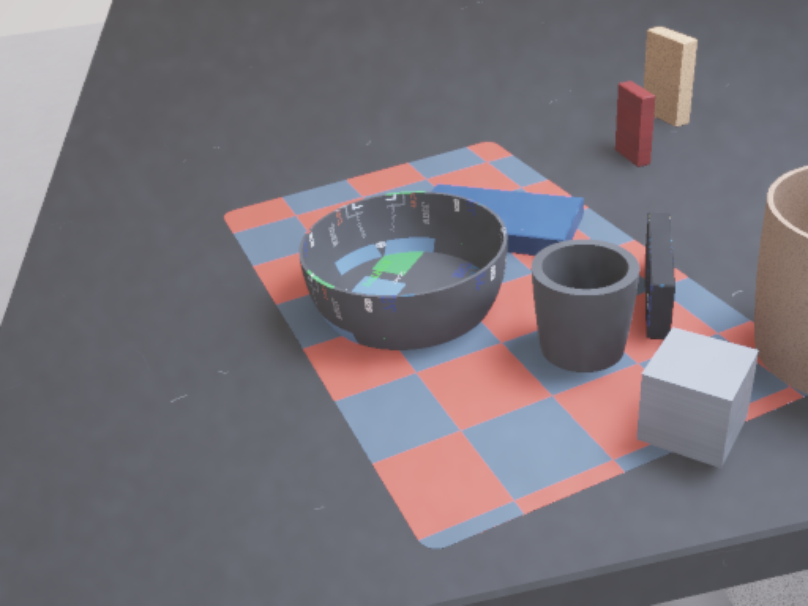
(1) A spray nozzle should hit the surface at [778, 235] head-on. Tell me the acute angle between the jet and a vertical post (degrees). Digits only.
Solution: 90
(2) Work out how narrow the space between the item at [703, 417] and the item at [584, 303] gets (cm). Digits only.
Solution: 2.6
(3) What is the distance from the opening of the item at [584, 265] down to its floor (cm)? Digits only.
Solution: 4.0
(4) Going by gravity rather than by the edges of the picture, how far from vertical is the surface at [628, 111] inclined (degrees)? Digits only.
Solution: 0
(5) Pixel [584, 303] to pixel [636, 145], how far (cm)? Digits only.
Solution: 23.8
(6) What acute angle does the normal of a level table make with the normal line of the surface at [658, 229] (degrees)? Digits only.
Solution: 1
